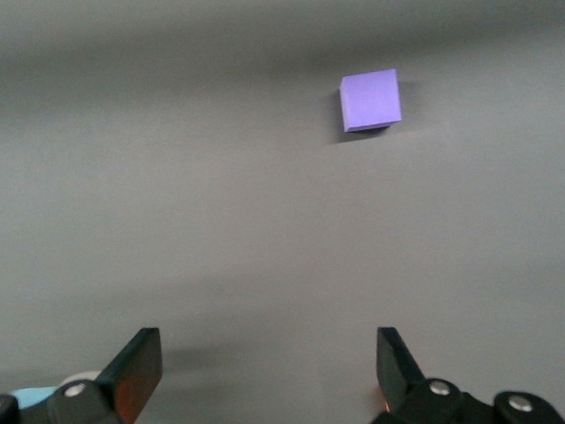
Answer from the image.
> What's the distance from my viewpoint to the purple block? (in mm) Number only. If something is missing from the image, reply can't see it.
430
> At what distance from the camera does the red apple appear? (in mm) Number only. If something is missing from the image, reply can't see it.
can't see it
